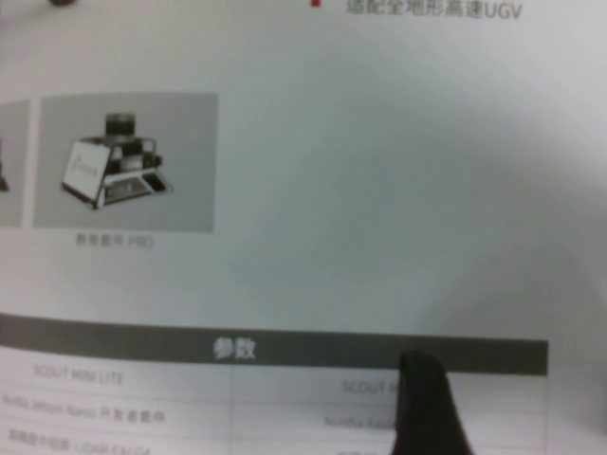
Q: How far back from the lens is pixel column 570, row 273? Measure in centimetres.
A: Approx. 11.7 cm
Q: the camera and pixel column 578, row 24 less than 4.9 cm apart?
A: Nope
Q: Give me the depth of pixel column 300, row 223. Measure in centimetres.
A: Approx. 12.8 cm
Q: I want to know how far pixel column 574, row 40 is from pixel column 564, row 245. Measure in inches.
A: Approx. 1.7 in
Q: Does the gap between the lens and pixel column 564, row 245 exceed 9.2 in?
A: Nope
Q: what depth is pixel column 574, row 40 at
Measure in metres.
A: Approx. 0.119 m
